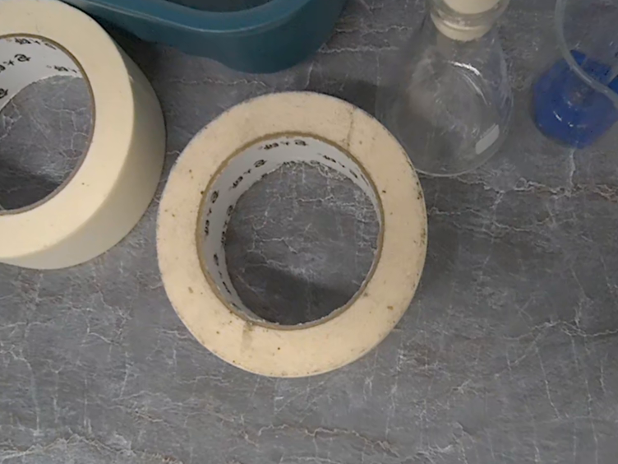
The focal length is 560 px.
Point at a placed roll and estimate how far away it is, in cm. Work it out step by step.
Pixel: (291, 127)
Edge pixels: (292, 93), (292, 376)
Span in pixels = 376 − 93 = 283 px
True span ≈ 11.5 cm
Distance from the camera = focal length × true span / span in pixels = 560 × 11.5 / 283 = 22.8 cm
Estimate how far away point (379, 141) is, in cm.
24.2
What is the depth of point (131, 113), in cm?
25.1
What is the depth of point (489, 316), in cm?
26.4
